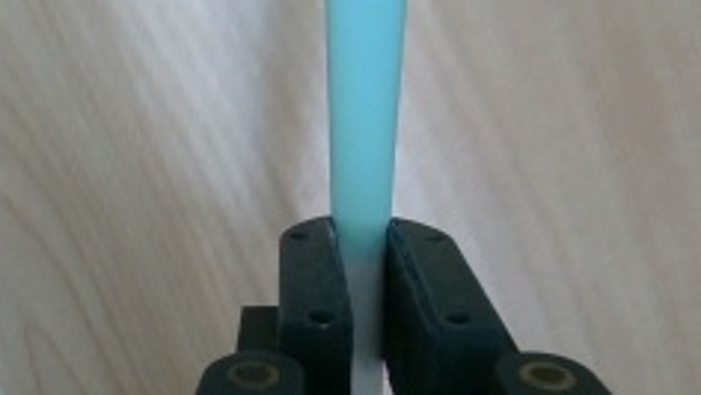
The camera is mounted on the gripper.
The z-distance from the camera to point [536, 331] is 6.6 inches.
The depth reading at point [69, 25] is 5.9 inches.
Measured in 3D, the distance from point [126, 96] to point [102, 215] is 1.1 inches.
